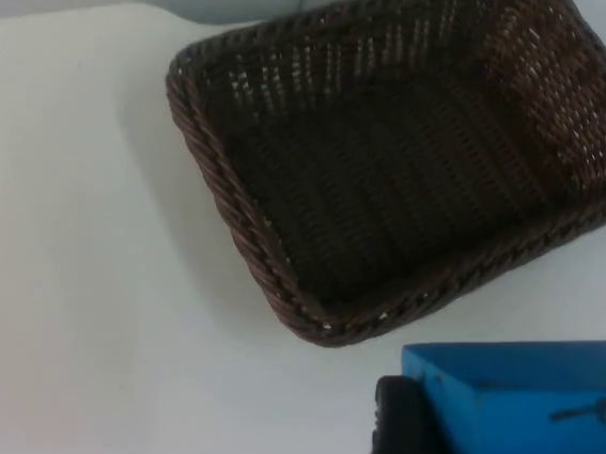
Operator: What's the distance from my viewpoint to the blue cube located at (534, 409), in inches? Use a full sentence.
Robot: Measured from the camera, the blue cube located at (534, 409) is 3.4 in away.
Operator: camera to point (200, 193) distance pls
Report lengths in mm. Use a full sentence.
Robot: In this image, the depth of point (200, 193) is roughly 421 mm.
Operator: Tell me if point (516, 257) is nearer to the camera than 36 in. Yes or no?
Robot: Yes
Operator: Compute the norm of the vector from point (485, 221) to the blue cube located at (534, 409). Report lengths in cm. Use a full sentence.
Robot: Point (485, 221) and the blue cube located at (534, 409) sit about 36.4 cm from each other.
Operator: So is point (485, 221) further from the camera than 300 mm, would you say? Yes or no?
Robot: Yes
